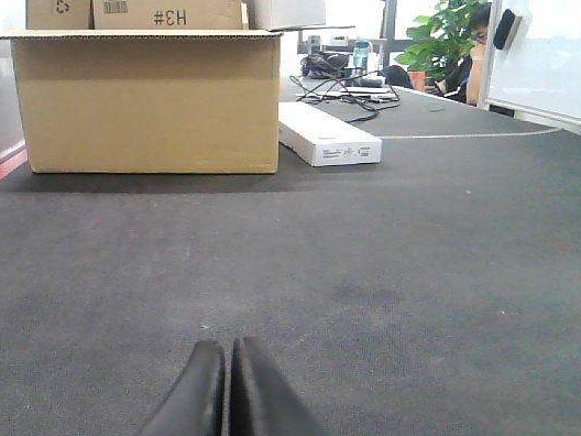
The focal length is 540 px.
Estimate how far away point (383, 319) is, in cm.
49.9
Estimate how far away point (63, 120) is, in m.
0.958
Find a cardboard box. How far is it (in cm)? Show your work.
Position in the image: (114, 100)
Endpoints: (19, 101), (277, 101)
Size in the image = 277 − 19 = 258 px
Real size ≈ 44.5 cm
Depth = focal length × real size ÷ size in the image = 540 × 44.5 ÷ 258 = 93.1 cm
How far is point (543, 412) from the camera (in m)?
0.380
